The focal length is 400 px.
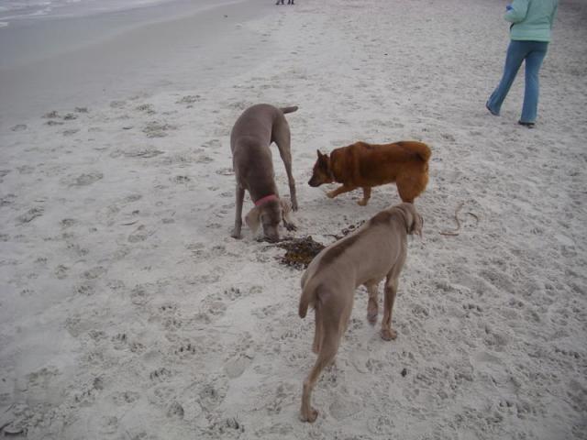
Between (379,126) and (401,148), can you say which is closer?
(401,148)

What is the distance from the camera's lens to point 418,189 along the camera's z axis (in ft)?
14.8

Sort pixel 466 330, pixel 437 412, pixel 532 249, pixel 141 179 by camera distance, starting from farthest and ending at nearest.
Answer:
pixel 141 179
pixel 532 249
pixel 466 330
pixel 437 412

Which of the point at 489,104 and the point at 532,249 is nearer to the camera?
the point at 532,249

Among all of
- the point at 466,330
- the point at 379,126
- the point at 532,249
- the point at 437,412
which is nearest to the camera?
the point at 437,412

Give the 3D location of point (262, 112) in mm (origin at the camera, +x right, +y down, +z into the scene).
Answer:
(-365, -1281, 4770)

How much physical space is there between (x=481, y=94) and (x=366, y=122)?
10.3 ft

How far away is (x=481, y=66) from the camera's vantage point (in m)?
9.92

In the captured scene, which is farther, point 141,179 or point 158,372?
point 141,179

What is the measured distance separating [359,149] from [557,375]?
2.83 meters

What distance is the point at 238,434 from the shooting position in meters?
2.58

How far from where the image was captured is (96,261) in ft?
13.2

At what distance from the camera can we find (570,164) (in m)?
5.76

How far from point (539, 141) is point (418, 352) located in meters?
4.98

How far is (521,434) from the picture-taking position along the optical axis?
259cm

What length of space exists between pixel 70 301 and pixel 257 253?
176 centimetres

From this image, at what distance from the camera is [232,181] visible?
542cm

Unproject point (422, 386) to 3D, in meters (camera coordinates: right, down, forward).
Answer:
(0.93, 1.20, 2.89)

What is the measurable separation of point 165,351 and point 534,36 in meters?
7.33

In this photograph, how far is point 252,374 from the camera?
9.72ft

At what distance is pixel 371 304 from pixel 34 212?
400cm

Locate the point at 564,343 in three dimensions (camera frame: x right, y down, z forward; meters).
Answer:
(2.15, 0.98, 3.18)

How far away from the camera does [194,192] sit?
5.20m
